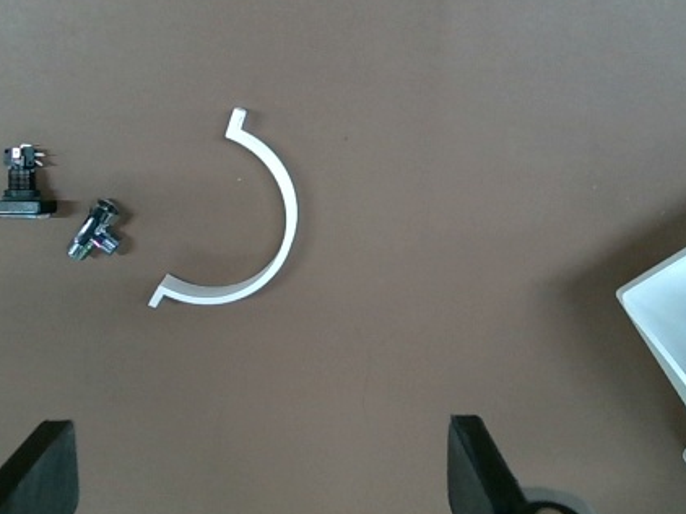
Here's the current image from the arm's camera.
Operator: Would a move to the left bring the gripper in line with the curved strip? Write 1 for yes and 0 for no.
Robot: 1
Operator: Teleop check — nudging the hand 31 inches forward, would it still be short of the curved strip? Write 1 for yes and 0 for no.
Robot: 0
